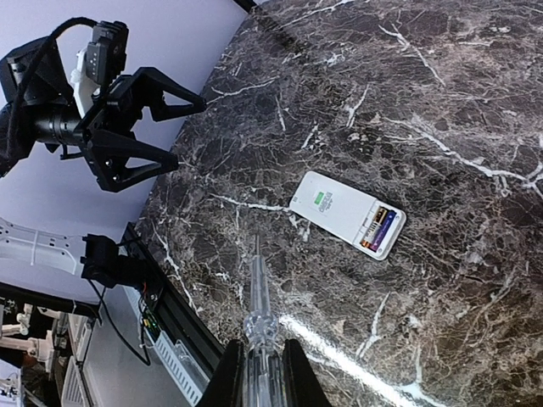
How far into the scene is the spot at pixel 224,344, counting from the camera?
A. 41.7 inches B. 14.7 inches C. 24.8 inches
B
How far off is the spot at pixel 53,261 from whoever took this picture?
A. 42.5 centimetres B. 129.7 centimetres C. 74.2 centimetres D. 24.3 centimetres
A
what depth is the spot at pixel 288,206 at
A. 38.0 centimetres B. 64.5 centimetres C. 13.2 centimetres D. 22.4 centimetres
A
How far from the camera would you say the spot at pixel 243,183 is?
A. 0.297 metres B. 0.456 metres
B
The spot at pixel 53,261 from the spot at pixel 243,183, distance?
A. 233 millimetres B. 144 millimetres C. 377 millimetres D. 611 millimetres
C
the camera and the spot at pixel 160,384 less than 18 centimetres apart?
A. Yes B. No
B
